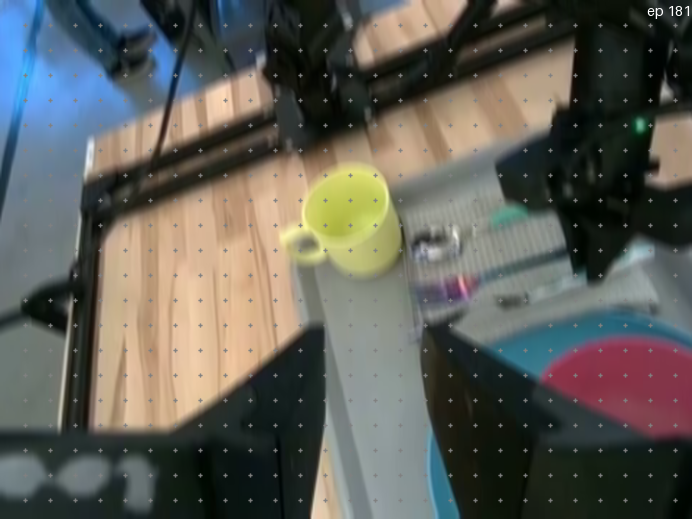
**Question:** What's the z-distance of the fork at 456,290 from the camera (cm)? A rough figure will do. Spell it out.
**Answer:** forty-six centimetres

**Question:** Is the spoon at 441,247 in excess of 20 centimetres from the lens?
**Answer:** yes

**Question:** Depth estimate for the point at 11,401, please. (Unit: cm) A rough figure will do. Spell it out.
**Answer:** one hundred seventy-four centimetres

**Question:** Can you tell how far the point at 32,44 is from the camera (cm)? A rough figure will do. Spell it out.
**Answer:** three hundred twenty-two centimetres

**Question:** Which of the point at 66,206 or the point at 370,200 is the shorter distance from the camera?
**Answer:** the point at 370,200

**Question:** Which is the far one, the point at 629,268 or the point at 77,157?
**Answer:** the point at 77,157

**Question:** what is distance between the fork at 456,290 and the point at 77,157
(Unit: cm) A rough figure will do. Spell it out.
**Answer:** two hundred fifty-one centimetres

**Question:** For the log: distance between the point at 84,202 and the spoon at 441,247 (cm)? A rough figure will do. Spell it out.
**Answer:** fifty-three centimetres

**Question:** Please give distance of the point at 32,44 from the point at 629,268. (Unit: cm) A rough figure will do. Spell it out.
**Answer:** four hundred two centimetres

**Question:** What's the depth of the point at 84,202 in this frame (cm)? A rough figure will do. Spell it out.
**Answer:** sixty-eight centimetres

